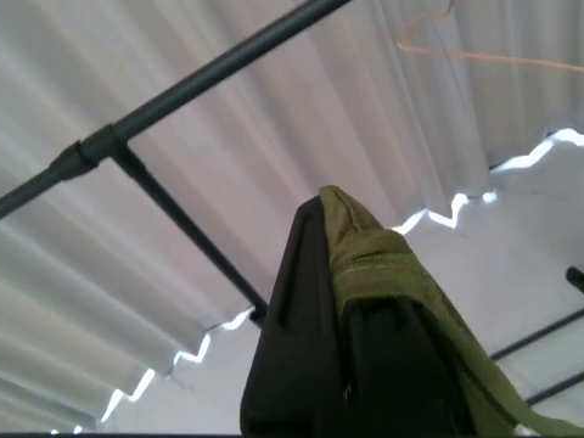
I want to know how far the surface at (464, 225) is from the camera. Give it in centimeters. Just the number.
148.0

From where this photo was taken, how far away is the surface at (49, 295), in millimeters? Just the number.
1327

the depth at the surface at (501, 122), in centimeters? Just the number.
141.4

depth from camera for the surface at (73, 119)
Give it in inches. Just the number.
40.5

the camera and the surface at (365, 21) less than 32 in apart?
No.

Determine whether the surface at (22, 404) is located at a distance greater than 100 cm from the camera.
Yes.

